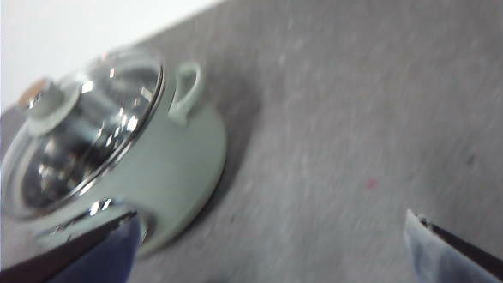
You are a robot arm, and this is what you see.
Is it a move to the right to line the TCP up with the lid seen at (x=84, y=118)? True or false?
false
Along the tool's pointing axis, how far past the tip is the pot seen at (x=143, y=160)?
approx. 22.6 centimeters
In the approach direction, what's the distance between the fingertips and the lid seen at (x=84, y=118)?
approx. 35.5 centimeters
how far is the pot seen at (x=143, y=160) off the gripper centerline, left or right?
13.1 centimeters left
